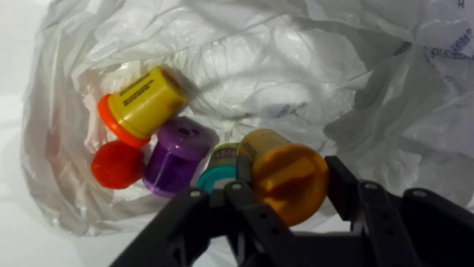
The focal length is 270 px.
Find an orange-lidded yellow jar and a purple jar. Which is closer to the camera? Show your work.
Orange-lidded yellow jar: at (292, 185), depth ≈ 15.2 cm
Purple jar: at (172, 163), depth ≈ 23.3 cm
Comparison: 15.2 < 23.3
Closer: orange-lidded yellow jar
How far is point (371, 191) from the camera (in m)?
0.12
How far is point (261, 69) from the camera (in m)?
0.23
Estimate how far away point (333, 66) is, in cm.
22.6
